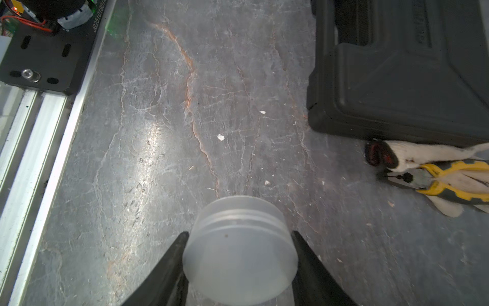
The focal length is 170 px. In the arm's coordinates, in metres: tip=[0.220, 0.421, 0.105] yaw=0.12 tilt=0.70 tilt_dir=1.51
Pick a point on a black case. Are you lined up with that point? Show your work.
Black case: pixel (396, 79)
Spot straight below the gripper: (228, 218)
Offset right in the image ≈ 0.153 m
Offset up in the image ≈ 0.127 m
Image right, in the arm's axes = (cos(yaw), sin(yaw)) = (cos(0.12), sin(0.12)) = (0.993, 0.120)
Image up, in the arm's axes = (-sin(yaw), cos(yaw)) = (-0.120, 0.993)
Move = offset right × image right + offset up × image up = 0.153 × (0.993, 0.120) + 0.127 × (-0.120, 0.993) = (0.137, 0.144) m
Goal = tip + move = (0.220, 0.421) + (0.137, 0.144) = (0.357, 0.565) m
Distance to move = √(0.137² + 0.144²) = 0.199 m
Lined up (within 0.02 m)? 0.199 ≥ 0.02, so no
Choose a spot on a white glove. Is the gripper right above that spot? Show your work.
White glove: pixel (423, 153)
Spot straight below the gripper: (228, 218)
Offset right in the image ≈ 0.215 m
Offset up in the image ≈ 0.068 m
Image right, in the arm's axes = (cos(yaw), sin(yaw)) = (cos(0.12), sin(0.12)) = (0.993, 0.120)
Image up, in the arm's axes = (-sin(yaw), cos(yaw)) = (-0.120, 0.993)
Move = offset right × image right + offset up × image up = 0.215 × (0.993, 0.120) + 0.068 × (-0.120, 0.993) = (0.205, 0.093) m
Goal = tip + move = (0.220, 0.421) + (0.205, 0.093) = (0.425, 0.514) m
Distance to move = √(0.205² + 0.093²) = 0.225 m
Lined up (within 0.02 m)? 0.225 ≥ 0.02, so no
